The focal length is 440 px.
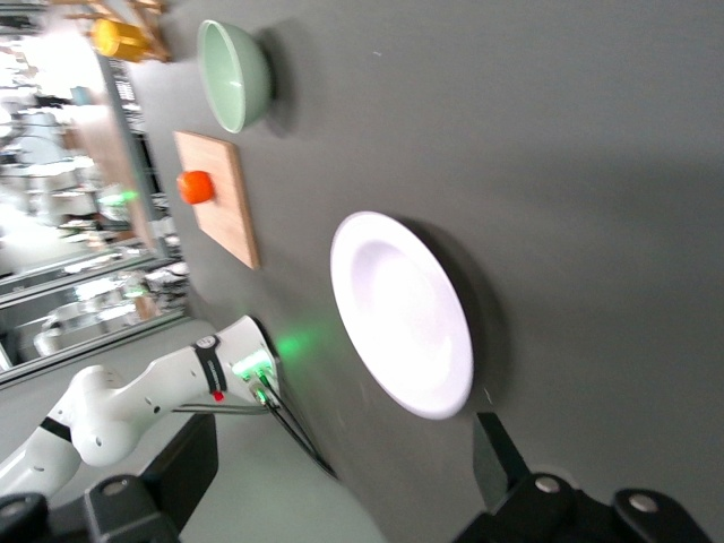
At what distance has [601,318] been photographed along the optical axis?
29.3 cm

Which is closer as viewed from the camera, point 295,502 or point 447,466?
point 447,466

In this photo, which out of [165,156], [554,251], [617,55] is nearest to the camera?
[617,55]

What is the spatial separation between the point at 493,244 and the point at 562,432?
0.162 metres

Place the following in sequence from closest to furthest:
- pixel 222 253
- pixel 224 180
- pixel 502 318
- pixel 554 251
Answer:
pixel 554 251, pixel 502 318, pixel 224 180, pixel 222 253

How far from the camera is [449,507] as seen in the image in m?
0.545

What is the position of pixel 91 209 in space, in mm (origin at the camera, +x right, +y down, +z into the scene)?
(-1540, -356, 2438)

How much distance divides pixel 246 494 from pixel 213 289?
582 millimetres

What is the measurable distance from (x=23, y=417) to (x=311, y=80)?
1237mm

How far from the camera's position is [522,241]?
326mm

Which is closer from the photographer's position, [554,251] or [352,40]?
[554,251]

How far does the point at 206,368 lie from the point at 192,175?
397 millimetres

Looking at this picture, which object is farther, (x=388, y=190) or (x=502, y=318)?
(x=388, y=190)

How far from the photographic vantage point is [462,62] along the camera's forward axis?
0.318m

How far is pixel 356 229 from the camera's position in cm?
45.3

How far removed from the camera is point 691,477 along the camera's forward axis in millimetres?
276

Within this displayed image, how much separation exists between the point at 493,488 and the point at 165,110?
1.144 m

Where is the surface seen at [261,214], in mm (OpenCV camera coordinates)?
(-177, -101, 750)

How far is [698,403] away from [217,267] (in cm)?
103.9

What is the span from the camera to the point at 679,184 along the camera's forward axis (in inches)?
9.11

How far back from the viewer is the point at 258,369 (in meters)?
0.949

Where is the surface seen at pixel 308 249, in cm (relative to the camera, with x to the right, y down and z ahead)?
(-8.3, -3.5, 64.4)

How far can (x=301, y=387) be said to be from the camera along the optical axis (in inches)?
34.48
